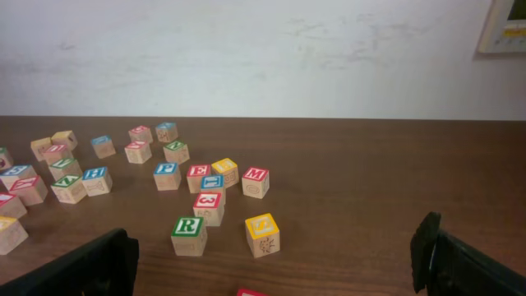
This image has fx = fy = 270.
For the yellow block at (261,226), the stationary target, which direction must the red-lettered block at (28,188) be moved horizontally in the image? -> Right
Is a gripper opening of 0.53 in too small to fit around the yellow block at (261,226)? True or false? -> True
